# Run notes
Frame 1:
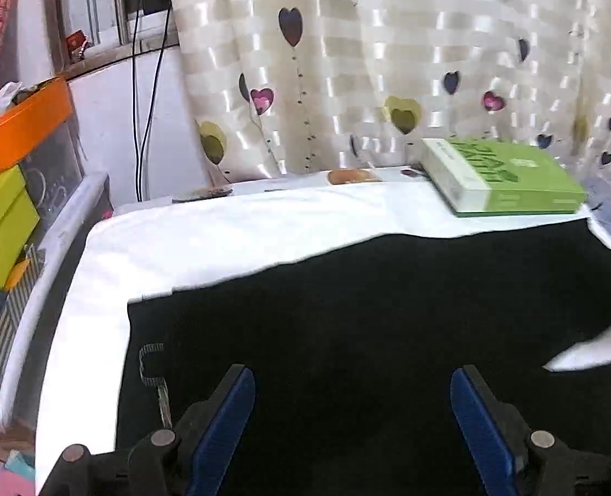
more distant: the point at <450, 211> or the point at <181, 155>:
The point at <181, 155>.
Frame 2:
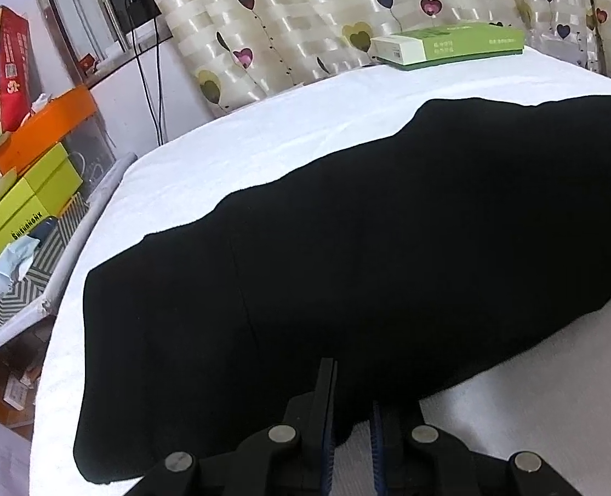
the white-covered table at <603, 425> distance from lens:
8 cm.
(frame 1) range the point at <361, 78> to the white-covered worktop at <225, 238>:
33 cm.
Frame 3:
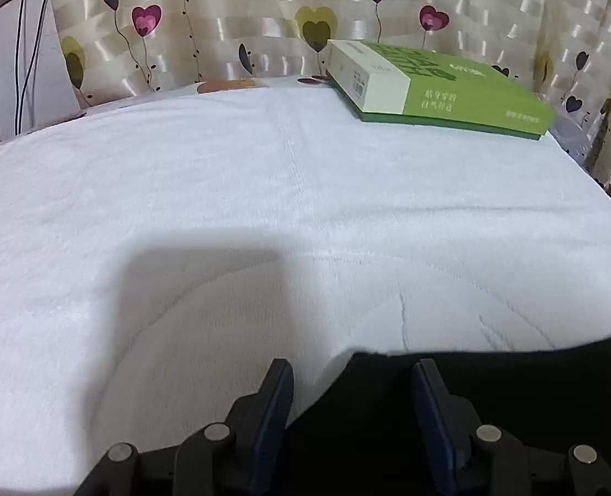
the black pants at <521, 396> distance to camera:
11 cm.
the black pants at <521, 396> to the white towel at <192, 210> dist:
19 cm.
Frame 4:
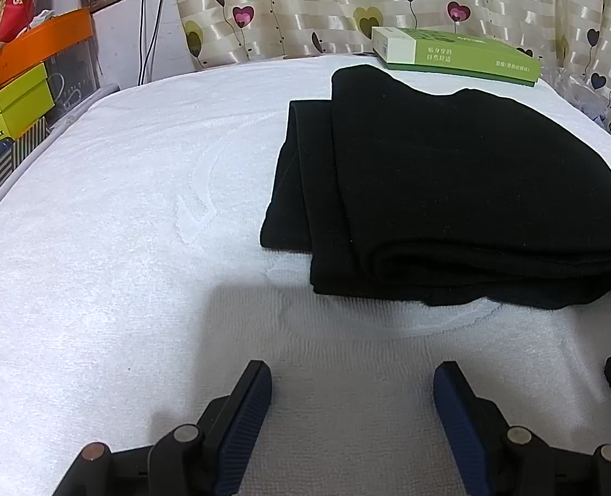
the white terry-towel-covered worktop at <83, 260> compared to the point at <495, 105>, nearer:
The white terry-towel-covered worktop at <83, 260>.
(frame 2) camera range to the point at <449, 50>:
42 cm.
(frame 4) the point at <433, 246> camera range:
10 cm.
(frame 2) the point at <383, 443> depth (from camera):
7 cm.
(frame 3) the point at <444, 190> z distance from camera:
22 cm.
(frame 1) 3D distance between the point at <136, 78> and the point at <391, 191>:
46 cm.
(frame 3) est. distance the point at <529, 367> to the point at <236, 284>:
14 cm.
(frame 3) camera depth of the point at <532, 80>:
50 cm.
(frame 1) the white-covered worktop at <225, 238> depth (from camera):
37 cm.
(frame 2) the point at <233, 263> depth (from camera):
18 cm.
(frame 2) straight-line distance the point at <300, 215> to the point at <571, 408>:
16 cm.
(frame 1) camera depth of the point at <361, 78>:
48 cm.
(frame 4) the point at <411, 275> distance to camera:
11 cm.
